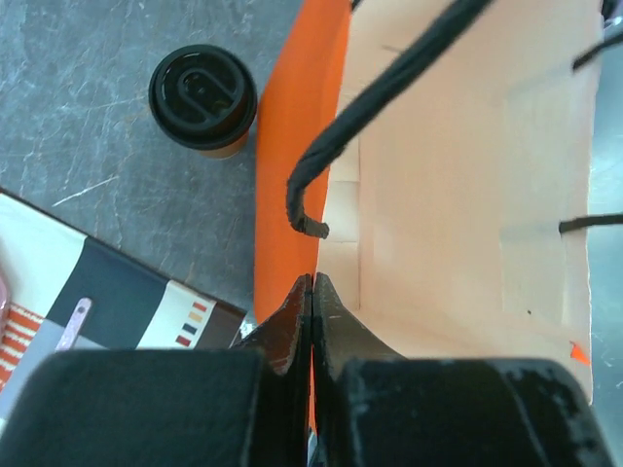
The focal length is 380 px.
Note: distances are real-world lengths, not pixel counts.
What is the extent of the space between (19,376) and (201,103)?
0.314 m

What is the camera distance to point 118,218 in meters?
0.388

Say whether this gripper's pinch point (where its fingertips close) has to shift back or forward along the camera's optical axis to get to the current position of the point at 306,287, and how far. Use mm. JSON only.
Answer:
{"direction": "back", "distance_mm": 19}

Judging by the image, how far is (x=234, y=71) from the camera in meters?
0.308

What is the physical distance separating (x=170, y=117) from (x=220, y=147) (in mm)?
45

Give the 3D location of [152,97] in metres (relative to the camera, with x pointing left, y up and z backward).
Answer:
(0.134, 0.112, -0.309)

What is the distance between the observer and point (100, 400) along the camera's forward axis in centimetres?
3.1

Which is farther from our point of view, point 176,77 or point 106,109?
point 106,109

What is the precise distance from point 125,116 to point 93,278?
0.171m

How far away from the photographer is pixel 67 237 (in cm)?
37.6

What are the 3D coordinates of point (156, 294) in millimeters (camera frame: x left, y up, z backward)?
(162, -60, -383)

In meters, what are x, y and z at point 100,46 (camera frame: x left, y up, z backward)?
(0.229, 0.200, -0.400)

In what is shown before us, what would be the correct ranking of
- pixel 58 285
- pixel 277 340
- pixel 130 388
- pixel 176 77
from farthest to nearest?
pixel 58 285, pixel 176 77, pixel 277 340, pixel 130 388

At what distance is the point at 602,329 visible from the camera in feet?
1.436

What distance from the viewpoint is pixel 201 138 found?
0.309m

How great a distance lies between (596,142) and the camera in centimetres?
45.9

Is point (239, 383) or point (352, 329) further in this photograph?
point (352, 329)

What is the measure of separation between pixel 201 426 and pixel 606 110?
0.590 m

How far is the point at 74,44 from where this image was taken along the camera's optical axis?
0.397m

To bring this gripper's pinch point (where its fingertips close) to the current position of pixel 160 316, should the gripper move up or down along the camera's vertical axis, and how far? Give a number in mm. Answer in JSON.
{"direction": "down", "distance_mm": 64}

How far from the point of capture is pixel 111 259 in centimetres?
38.0

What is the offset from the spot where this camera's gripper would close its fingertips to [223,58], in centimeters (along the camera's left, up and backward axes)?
(7.4, 16.2, -15.9)

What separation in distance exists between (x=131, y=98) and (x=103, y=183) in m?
0.094

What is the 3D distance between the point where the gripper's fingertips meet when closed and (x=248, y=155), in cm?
28.9

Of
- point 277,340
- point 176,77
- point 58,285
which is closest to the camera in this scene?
point 277,340

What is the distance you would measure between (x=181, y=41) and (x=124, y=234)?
0.217m

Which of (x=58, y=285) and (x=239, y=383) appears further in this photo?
(x=58, y=285)
